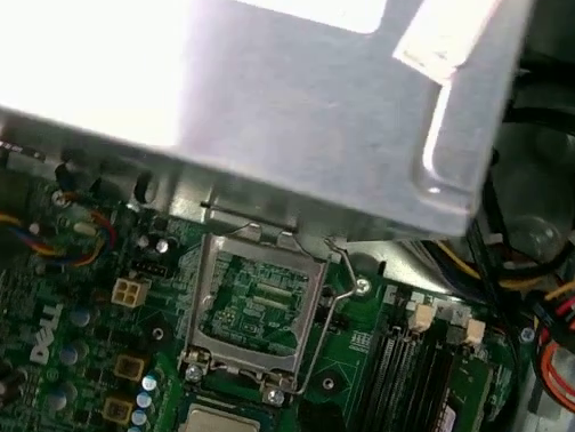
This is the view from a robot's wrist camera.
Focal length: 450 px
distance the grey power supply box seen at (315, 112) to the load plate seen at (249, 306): 6.0 in
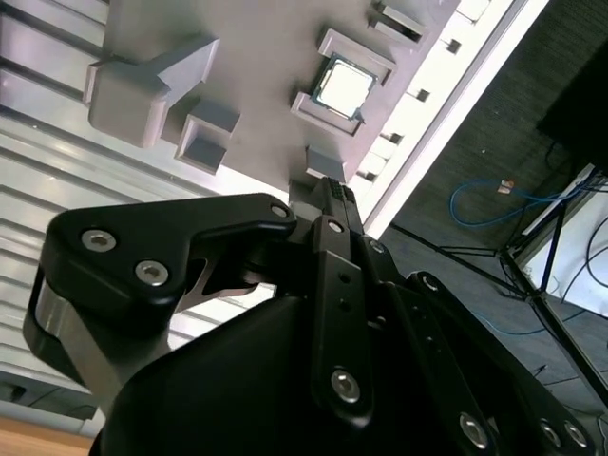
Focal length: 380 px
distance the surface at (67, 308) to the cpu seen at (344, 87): 9.6 in
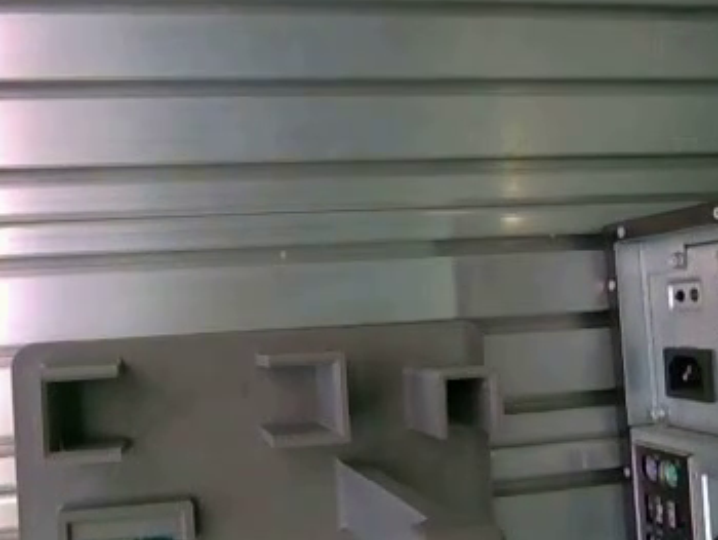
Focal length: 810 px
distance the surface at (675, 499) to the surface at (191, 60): 11.8 in
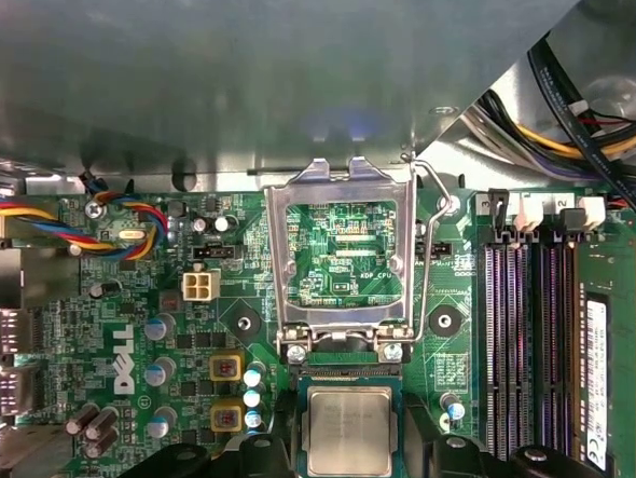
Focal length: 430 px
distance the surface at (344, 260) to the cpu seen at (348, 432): 2.4 in
